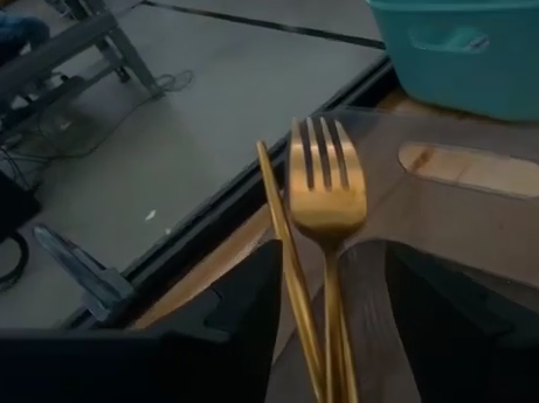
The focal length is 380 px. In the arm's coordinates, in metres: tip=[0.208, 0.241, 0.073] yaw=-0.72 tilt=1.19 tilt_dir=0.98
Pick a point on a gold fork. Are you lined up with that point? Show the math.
Gold fork: at (327, 205)
Going straight down, the gripper lands at: (386, 371)
Offset right in the image ≈ -0.002 m
Offset up in the image ≈ 0.022 m
Image right, in the arm's axes = (cos(yaw), sin(yaw)) = (cos(-0.72), sin(-0.72)) = (0.752, -0.659)
Image up, in the arm's axes = (-sin(yaw), cos(yaw)) = (0.659, 0.752)
Move = offset right × image right + offset up × image up = -0.002 × (0.752, -0.659) + 0.022 × (0.659, 0.752) = (0.013, 0.018) m
Target = tip + move = (0.208, 0.241) + (0.013, 0.018) = (0.221, 0.259) m
Distance to move = √(0.013² + 0.018²) = 0.022 m
Lined up (within 0.02 m)? 0.022 ≥ 0.02, so no
